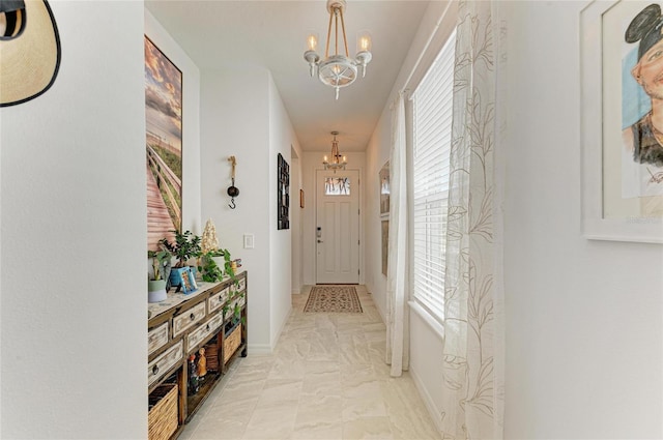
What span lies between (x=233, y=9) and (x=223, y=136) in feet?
3.53

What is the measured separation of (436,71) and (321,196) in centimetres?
418

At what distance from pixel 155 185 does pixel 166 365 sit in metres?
1.17

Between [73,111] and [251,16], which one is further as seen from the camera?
[251,16]

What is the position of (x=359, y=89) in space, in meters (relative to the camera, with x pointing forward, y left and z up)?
(3.23, -0.30, 1.39)

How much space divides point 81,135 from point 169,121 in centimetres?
177

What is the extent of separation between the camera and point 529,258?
3.30ft

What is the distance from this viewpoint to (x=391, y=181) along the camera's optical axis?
2729mm

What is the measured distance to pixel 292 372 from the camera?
2463 millimetres

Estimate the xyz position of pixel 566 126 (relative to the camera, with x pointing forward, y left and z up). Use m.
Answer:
(0.85, -0.66, 0.26)

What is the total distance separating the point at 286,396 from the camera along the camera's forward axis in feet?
6.97

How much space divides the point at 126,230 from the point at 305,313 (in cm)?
343

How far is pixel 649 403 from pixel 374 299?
4030 mm

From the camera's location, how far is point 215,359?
223 centimetres

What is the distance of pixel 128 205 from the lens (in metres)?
0.89

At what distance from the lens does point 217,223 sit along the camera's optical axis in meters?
2.80

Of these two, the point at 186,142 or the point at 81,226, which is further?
the point at 186,142

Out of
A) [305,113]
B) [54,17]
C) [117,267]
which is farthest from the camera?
[305,113]

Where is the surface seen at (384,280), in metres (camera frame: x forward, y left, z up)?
(3.80, -0.67, -0.76)

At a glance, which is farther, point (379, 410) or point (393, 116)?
point (393, 116)

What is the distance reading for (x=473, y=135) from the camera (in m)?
1.17

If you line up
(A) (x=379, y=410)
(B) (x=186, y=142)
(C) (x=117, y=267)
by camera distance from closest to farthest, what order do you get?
1. (C) (x=117, y=267)
2. (A) (x=379, y=410)
3. (B) (x=186, y=142)

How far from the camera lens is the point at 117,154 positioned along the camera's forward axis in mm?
843
